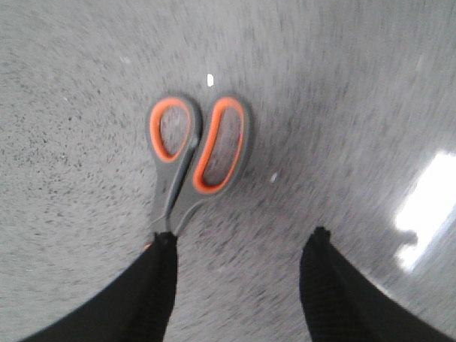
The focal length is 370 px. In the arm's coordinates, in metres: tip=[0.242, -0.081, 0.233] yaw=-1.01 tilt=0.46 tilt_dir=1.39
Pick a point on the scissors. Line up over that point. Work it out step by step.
Scissors: at (182, 189)
Spot straight below the gripper: (302, 200)
Gap right in the image: about -0.079 m
Gap up in the image: about 0.002 m
Image right, in the arm's axes = (cos(yaw), sin(yaw)) = (cos(-1.01), sin(-1.01)) = (0.532, -0.847)
Image up, in the arm's axes = (-sin(yaw), cos(yaw)) = (0.847, 0.532)
Move = gap right * image right + gap up * image up = -0.079 * (0.532, -0.847) + 0.002 * (0.847, 0.532) = (-0.040, 0.068) m
Goal = tip + move = (0.242, -0.081) + (-0.040, 0.068) = (0.202, -0.013) m
Length of the move = sqrt((-0.040)^2 + 0.068^2) = 0.079 m
Lined up to begin with (within 0.02 m)? 0.079 >= 0.02, so no
